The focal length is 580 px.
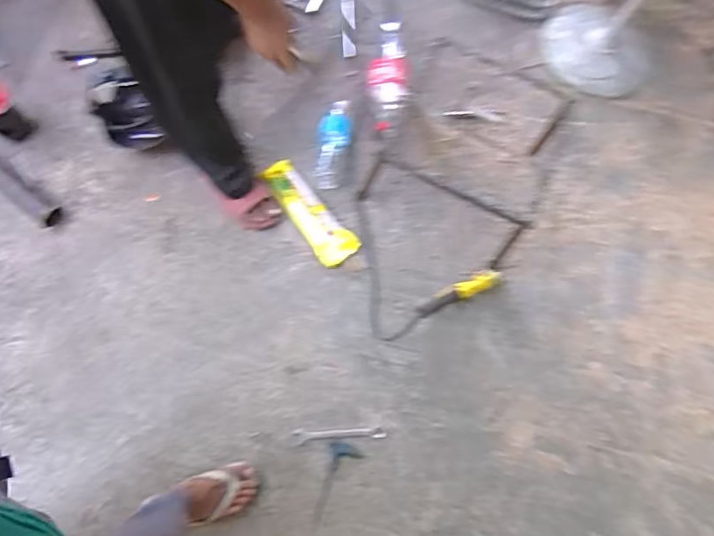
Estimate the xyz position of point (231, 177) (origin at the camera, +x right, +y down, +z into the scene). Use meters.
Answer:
(-0.350, -0.252, 1.555)

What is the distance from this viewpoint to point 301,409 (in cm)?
139.7

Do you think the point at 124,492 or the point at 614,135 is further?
the point at 614,135

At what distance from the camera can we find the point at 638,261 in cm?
160.0

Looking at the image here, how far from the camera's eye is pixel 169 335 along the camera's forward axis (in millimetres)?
1451

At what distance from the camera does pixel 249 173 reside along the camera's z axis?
60.58 inches

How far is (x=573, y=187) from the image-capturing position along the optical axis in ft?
5.356

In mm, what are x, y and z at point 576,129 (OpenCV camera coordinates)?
(623, -401, 1676)

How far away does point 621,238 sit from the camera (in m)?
1.610

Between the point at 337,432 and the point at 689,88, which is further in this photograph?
the point at 689,88

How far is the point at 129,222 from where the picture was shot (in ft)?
5.028

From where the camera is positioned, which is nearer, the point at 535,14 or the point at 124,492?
the point at 124,492

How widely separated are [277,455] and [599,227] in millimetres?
1034

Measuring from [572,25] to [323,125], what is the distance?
2.844 feet

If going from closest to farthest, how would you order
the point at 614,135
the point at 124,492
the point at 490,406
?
the point at 124,492 < the point at 490,406 < the point at 614,135

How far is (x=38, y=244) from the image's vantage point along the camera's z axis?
4.921 ft

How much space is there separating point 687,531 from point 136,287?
1428 mm

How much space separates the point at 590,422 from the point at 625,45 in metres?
1.094

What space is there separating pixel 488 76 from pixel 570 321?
0.720 metres

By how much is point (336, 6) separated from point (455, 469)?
131.1 cm

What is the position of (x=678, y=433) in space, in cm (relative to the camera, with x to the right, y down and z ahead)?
(76.4, 39.0, 149.5)

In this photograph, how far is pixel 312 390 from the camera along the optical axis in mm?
1406

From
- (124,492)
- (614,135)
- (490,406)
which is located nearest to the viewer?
(124,492)
